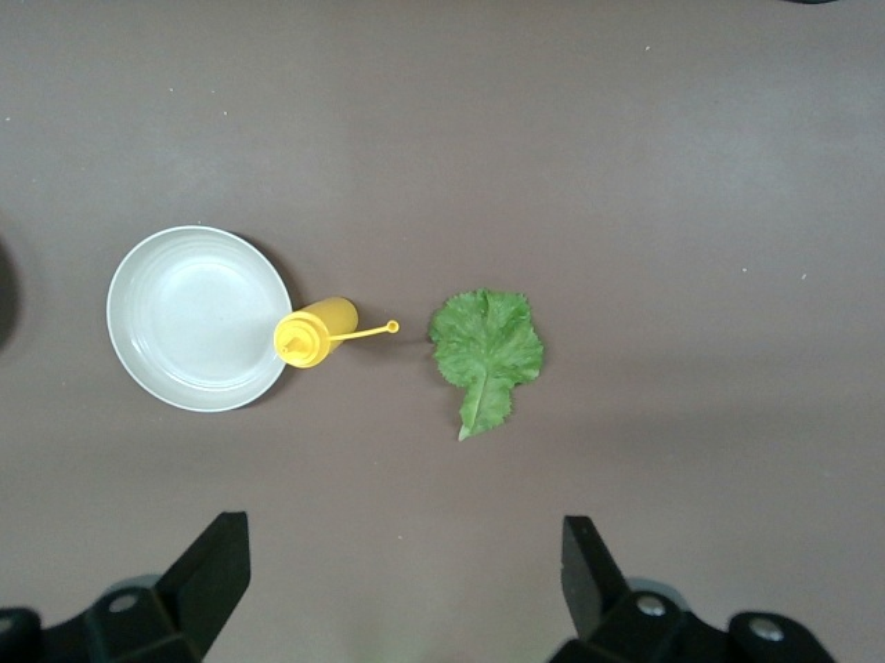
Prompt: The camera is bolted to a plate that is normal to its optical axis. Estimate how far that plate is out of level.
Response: 10°

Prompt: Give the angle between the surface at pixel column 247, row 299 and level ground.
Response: 4°

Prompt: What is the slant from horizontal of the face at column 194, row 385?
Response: 23°

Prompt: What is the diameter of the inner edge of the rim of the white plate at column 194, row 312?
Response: 18.0 cm

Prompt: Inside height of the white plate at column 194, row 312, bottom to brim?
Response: 2.0 cm

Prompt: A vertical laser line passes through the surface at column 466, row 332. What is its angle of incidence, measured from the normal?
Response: 7°

